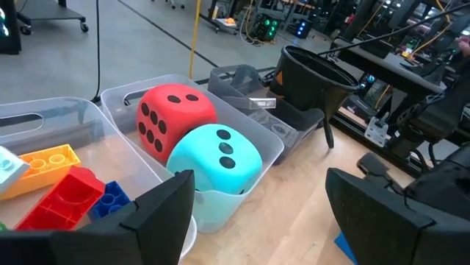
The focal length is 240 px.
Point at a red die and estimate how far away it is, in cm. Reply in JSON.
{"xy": [172, 117], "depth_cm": 27.4}
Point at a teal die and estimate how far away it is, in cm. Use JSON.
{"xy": [217, 159], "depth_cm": 23.7}
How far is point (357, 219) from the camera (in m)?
0.084
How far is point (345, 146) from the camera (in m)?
0.550
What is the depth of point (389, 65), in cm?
85.7
